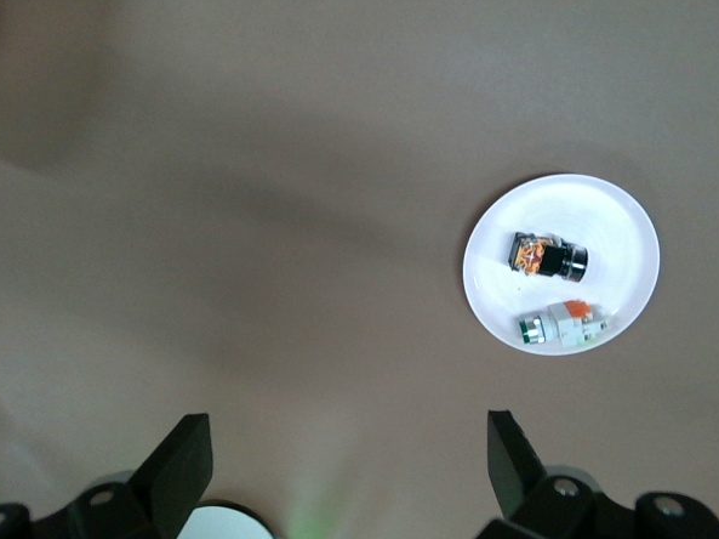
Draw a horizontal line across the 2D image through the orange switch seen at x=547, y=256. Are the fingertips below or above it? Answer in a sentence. In the 2D image, the fingertips are below the orange switch seen at x=547, y=256.
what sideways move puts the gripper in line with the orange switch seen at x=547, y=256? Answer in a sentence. The lateral move that lines the hand up with the orange switch seen at x=547, y=256 is 6.6in right.
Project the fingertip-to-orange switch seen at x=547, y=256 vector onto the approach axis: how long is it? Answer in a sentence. To be level with the orange switch seen at x=547, y=256, the gripper must still advance 10.7in.
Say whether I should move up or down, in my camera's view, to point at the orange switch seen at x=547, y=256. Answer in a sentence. To face the orange switch seen at x=547, y=256 head-on, the arm should shift in its camera frame up.
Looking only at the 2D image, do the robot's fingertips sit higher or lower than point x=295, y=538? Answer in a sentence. The robot's fingertips are higher in the 2D image.
